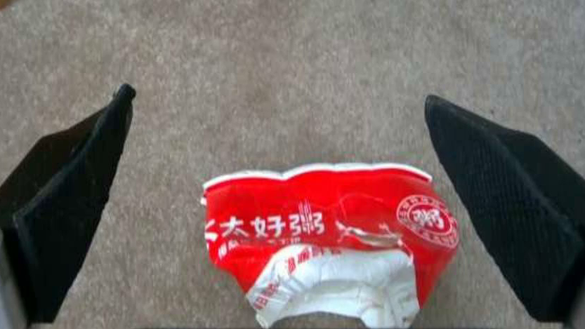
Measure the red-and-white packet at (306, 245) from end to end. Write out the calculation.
True size ≈ 14.2 cm
Endpoints: (207, 245), (456, 245)
Apparent size = 456 − 207 = 249 px
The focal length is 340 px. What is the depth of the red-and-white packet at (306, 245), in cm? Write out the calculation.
Depth = focal length × true size ÷ apparent size = 340 × 14.2 ÷ 249 = 19.4 cm
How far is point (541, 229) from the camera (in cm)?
7.3
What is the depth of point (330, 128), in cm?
27.8
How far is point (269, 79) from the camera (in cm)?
30.0
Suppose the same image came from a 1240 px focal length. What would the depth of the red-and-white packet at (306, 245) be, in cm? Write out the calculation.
Depth = focal length × true size ÷ apparent size = 1240 × 14.2 ÷ 249 = 70.7 cm
